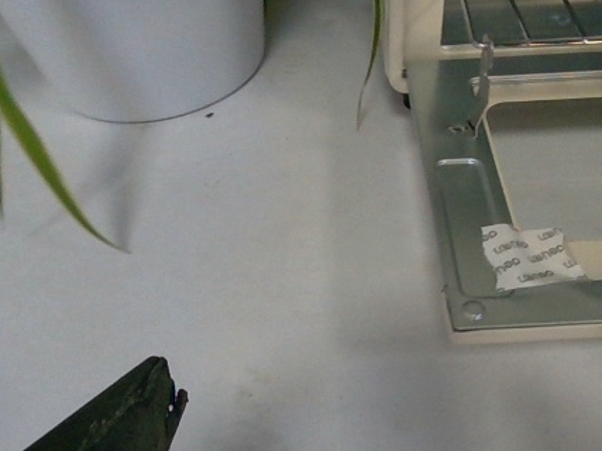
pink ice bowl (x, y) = Not visible
